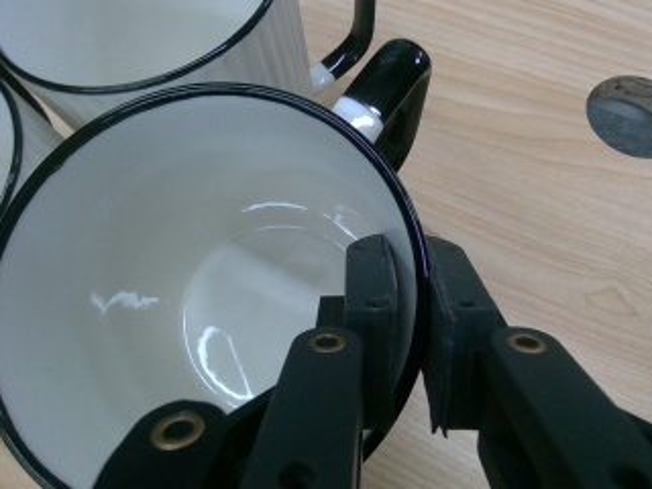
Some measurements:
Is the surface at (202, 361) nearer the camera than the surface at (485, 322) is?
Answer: nope
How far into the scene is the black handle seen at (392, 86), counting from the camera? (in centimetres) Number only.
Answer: 12.6
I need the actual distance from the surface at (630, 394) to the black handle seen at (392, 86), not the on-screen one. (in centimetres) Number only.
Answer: 14.5
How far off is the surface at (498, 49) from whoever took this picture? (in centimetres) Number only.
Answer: 22.6
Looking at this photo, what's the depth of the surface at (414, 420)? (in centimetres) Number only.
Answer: 16.5
